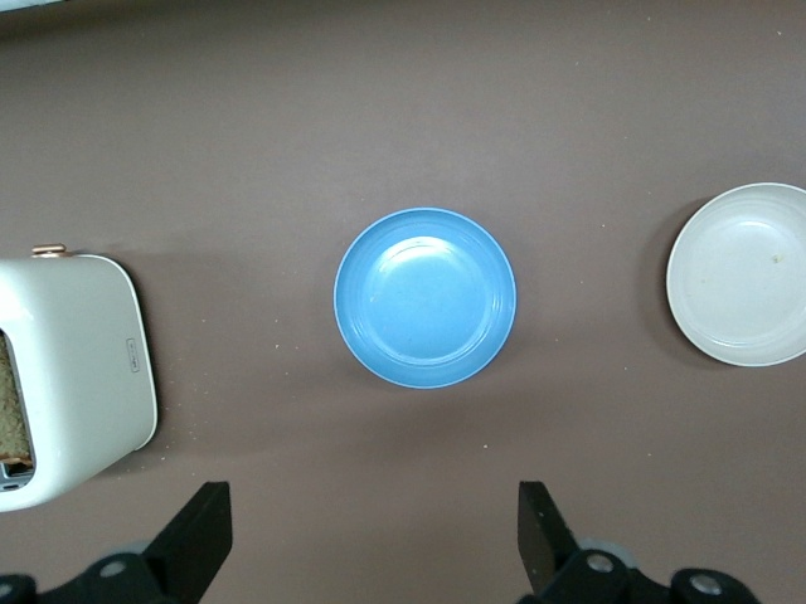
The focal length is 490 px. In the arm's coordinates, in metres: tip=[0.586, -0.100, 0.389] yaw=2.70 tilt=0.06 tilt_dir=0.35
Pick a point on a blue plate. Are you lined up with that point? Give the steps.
Blue plate: at (423, 292)
Where the gripper would land: (413, 316)
Error right in the image ≈ 0.012 m
Error up in the image ≈ 0.027 m
Image right, in the arm's axes = (cos(yaw), sin(yaw)) = (cos(2.70), sin(2.70)) = (-0.904, 0.427)
Image up, in the arm's axes = (-sin(yaw), cos(yaw)) = (-0.427, -0.904)
Move = error right * image right + error up * image up = 0.012 * (-0.904, 0.427) + 0.027 * (-0.427, -0.904) = (-0.022, -0.019) m
New position = tip + move = (0.586, -0.100) + (-0.022, -0.019) = (0.564, -0.119) m
Distance to move = sqrt((-0.022)^2 + (-0.019)^2) = 0.029 m
Lined up (within 0.02 m)? 0.029 >= 0.02, so no
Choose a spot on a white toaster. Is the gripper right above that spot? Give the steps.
White toaster: at (71, 321)
Where the gripper would land: (413, 316)
Error right in the image ≈ -0.312 m
Error up in the image ≈ 0.016 m
Image right, in the arm's axes = (cos(yaw), sin(yaw)) = (cos(2.70), sin(2.70)) = (-0.904, 0.427)
Image up, in the arm's axes = (-sin(yaw), cos(yaw)) = (-0.427, -0.904)
Move = error right * image right + error up * image up = -0.312 * (-0.904, 0.427) + 0.016 * (-0.427, -0.904) = (0.275, -0.148) m
New position = tip + move = (0.586, -0.100) + (0.275, -0.148) = (0.861, -0.248) m
Distance to move = sqrt(0.275^2 + (-0.148)^2) = 0.312 m
Lined up (within 0.02 m)? 0.312 >= 0.02, so no
